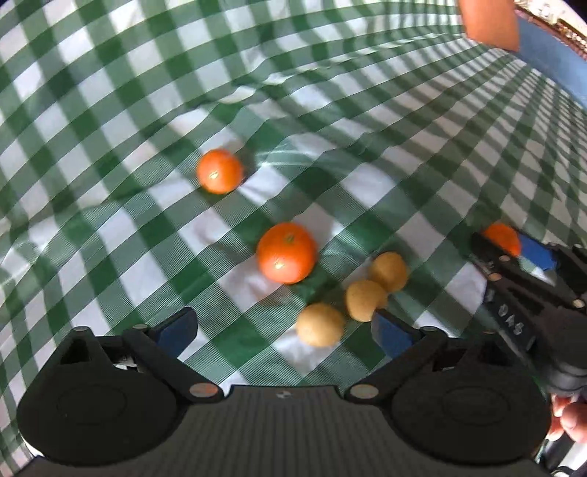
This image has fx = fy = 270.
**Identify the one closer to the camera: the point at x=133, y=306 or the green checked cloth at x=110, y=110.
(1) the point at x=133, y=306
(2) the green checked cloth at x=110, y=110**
1

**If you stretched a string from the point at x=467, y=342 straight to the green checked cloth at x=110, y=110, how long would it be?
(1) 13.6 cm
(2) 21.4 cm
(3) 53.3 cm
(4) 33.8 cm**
4

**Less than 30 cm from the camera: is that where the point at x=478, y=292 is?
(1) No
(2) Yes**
2

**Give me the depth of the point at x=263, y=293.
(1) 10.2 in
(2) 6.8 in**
2

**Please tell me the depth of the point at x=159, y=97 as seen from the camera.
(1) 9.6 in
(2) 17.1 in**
1

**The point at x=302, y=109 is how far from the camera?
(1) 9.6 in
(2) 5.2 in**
1

